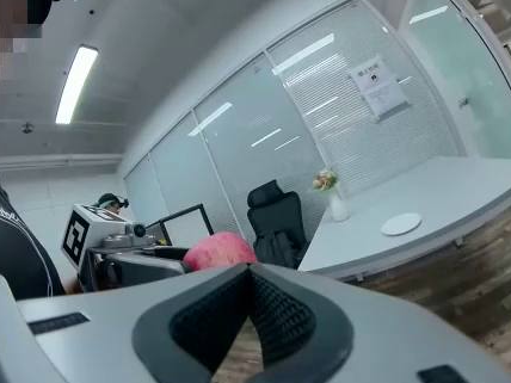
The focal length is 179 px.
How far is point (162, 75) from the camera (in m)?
2.369
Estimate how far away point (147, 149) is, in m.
2.632
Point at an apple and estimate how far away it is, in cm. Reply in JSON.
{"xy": [221, 252], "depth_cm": 15.3}
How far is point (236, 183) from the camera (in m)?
1.942
